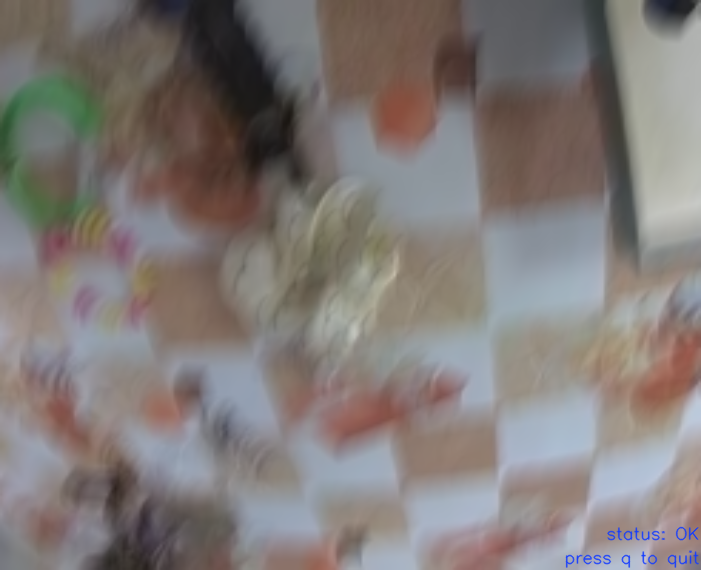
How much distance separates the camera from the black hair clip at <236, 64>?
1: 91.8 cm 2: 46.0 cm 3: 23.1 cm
3: 23.1 cm
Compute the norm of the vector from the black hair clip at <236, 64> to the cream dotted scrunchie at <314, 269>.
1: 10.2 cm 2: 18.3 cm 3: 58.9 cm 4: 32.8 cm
1: 10.2 cm
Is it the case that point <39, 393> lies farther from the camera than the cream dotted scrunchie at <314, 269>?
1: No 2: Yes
2: Yes
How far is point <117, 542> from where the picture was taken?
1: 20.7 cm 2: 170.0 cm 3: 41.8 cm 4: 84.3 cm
3: 41.8 cm
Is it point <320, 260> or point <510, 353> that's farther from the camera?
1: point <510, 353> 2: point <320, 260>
1: point <510, 353>
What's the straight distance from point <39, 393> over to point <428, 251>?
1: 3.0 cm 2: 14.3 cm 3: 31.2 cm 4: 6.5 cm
3: 31.2 cm
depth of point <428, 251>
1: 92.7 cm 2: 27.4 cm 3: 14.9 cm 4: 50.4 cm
2: 27.4 cm
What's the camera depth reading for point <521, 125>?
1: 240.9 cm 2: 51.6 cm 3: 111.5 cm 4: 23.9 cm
4: 23.9 cm
